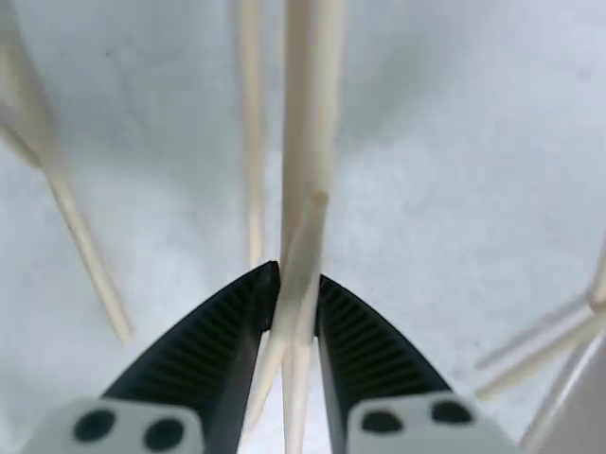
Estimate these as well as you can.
### camera to pixel (454, 385) distance pls
Answer in cm. A rough figure will do.
19cm

### Give the depth of pixel (102, 127) relative to the camera. Answer in cm. A rough figure will do.
14cm

### Camera-to-pixel (333, 247) range, in cm? A rough figure will do.
16cm

### Range to pixel (19, 335), in cm? A rough figure will do.
18cm

### What distance is pixel (53, 21) from the camera at, in cm? A rough figure will do.
12cm

### If I'm looking through this camera, how far away is pixel (113, 137), in cm? A rough figure will do.
14cm

